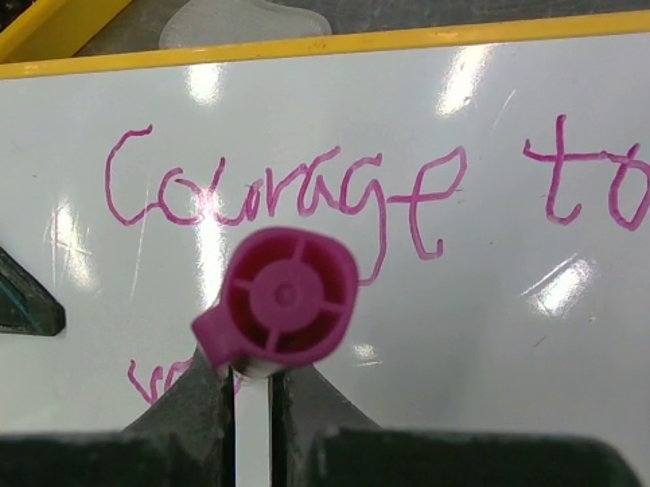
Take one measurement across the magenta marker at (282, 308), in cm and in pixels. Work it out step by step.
True size ≈ 1.7 cm
Edge pixels: (225, 275), (340, 342)
Size in the image = √((340 - 225)² + (342 - 275)²) = 133 px
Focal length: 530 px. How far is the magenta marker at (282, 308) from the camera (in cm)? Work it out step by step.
Depth = focal length × true size / size in the image = 530 × 1.7 / 133 = 6.8 cm
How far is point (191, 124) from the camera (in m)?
0.19
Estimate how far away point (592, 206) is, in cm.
16.0
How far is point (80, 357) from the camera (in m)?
0.23
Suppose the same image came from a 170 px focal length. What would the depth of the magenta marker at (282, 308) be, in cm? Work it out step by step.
Depth = focal length × true size / size in the image = 170 × 1.7 / 133 = 2.2 cm
